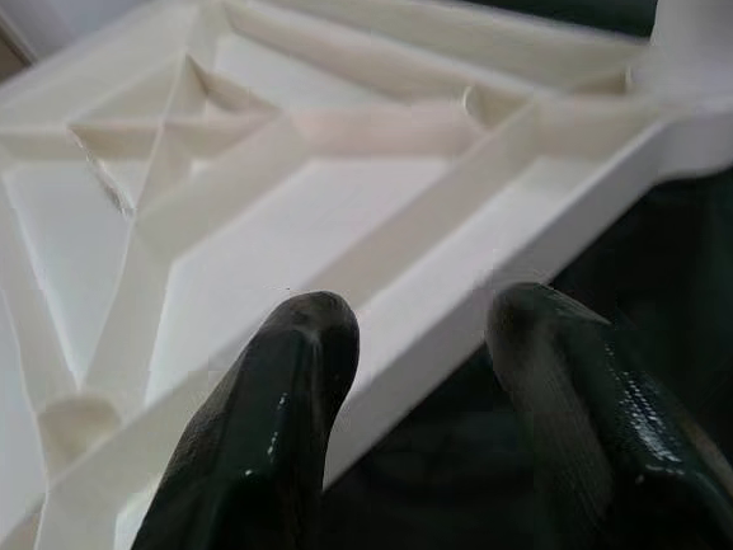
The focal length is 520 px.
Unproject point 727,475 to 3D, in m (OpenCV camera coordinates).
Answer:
(0.039, 0.022, 0.055)

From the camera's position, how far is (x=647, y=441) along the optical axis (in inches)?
2.21

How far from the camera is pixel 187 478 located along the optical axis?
0.197 ft

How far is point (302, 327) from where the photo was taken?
80mm

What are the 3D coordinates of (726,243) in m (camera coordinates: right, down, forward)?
(0.138, -0.012, 0.194)

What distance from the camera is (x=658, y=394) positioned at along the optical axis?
0.061m

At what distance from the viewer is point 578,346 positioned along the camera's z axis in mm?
70

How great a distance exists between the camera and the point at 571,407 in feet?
0.219

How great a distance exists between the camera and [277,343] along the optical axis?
75mm

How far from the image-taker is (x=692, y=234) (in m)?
0.197

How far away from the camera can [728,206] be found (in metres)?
0.200

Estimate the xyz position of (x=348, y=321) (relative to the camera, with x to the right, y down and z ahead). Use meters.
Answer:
(-0.003, 0.009, 0.094)
